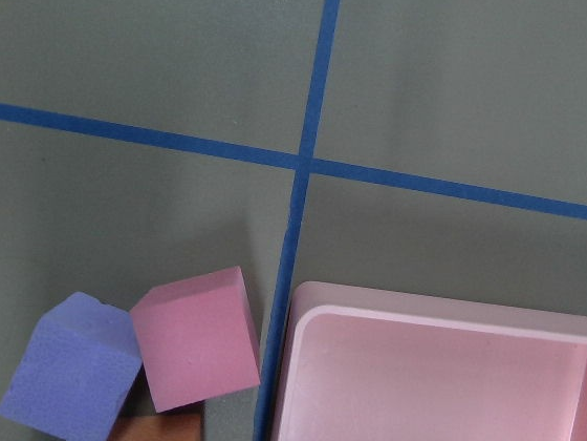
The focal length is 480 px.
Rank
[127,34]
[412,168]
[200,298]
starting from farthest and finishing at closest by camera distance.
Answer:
[412,168]
[127,34]
[200,298]

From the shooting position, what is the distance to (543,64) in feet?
1.08

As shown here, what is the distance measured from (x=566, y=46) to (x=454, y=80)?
0.08 metres

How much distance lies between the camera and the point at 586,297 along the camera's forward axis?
13.84 inches

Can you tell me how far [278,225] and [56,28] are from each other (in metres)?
0.18

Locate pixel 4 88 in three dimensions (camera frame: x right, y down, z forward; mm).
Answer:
(-177, -81, 299)

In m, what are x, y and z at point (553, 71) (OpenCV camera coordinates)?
(0.180, -0.103, 0.332)

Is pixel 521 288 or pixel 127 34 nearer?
pixel 127 34

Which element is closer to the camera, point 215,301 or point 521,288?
point 215,301

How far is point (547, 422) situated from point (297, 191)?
25.4 cm

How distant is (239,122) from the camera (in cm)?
31.4

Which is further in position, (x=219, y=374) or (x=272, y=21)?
(x=272, y=21)

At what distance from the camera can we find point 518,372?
0.35 meters

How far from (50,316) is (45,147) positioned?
0.11m

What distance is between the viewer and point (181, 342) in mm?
265

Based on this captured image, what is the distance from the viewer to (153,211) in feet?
1.03

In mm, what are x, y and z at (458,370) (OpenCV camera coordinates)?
(119, 107, 345)

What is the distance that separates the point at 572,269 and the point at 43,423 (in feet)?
1.17

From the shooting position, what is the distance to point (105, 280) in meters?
0.32

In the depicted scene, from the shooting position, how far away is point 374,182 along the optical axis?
32.7 cm

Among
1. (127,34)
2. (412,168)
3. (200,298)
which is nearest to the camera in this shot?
(200,298)

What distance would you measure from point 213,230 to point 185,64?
0.11 meters

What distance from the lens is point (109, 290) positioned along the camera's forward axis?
1.041ft
